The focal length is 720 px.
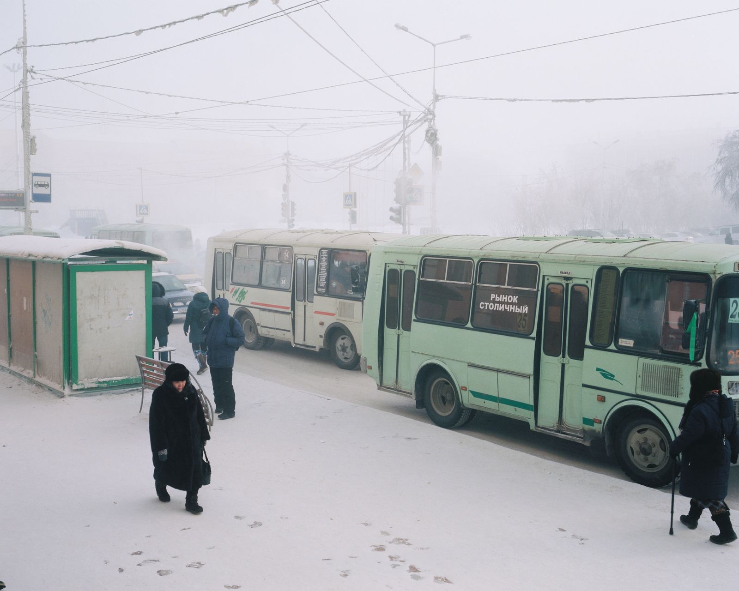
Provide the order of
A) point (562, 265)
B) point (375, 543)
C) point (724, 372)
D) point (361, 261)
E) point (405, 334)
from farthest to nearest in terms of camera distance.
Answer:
point (361, 261) → point (405, 334) → point (562, 265) → point (724, 372) → point (375, 543)

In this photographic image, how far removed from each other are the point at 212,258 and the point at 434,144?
486 inches

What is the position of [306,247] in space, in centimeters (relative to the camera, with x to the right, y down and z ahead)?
(-138, -106, 1590)

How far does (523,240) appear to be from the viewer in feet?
31.9

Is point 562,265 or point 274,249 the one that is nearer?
point 562,265

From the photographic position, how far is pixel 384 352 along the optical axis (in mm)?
11492

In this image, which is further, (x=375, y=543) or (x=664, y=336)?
(x=664, y=336)

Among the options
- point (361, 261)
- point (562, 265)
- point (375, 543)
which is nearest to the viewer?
point (375, 543)

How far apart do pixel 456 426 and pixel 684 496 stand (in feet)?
12.9

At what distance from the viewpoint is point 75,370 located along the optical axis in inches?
443

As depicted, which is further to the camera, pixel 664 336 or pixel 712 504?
pixel 664 336

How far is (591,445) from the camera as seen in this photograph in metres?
9.95

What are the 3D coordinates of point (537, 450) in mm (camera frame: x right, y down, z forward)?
(2226, 2061, 9539)

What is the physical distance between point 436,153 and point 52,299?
1937cm

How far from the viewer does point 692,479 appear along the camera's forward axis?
609 centimetres

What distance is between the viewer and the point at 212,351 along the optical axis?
1009 cm

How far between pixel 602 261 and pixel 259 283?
34.0 feet

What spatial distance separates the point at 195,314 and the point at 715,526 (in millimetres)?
9813

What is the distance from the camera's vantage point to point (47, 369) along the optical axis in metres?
11.8

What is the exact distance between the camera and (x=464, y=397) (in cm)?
1006

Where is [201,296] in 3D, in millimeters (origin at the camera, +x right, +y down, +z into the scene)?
(-3185, 13, 13648)

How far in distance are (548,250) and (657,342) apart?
1852mm

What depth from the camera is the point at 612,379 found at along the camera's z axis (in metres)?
8.16
